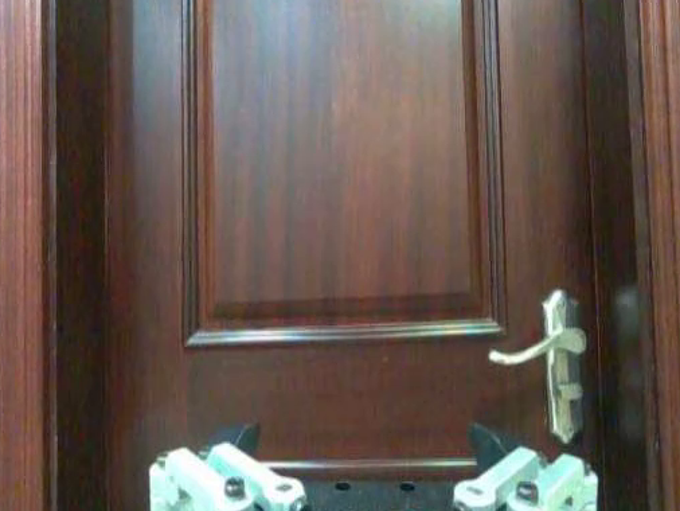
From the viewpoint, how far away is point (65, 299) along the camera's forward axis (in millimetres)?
558

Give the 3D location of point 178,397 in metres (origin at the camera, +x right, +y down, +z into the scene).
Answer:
(-0.233, 0.154, 0.622)

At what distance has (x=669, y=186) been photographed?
1.543ft

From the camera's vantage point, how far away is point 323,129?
633mm

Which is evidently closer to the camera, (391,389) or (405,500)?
(405,500)

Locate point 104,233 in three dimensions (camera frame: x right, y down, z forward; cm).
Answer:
(-34.3, -2.4, 63.7)

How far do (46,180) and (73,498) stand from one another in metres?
0.308

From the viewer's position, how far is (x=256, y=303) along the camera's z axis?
0.624 metres

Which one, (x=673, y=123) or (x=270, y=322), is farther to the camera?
(x=270, y=322)

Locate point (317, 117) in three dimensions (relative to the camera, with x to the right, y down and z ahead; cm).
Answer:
(-3.1, -14.8, 63.6)

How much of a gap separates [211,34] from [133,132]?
0.160 metres

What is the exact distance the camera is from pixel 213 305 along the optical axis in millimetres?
629

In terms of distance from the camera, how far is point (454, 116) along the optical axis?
61.4 centimetres

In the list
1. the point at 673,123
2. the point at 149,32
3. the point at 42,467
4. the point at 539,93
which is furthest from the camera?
the point at 149,32

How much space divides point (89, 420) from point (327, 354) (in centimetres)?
33.3

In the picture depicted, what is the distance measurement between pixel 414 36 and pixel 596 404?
17.73 inches

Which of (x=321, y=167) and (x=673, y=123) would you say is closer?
(x=673, y=123)

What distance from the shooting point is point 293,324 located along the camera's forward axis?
616 millimetres

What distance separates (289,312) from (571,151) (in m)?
0.422

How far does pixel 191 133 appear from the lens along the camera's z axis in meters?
0.651

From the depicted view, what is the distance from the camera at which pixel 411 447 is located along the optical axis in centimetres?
58.6

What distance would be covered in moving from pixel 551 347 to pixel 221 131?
1.655 ft

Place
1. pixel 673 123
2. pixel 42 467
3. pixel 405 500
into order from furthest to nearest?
pixel 42 467 > pixel 673 123 > pixel 405 500
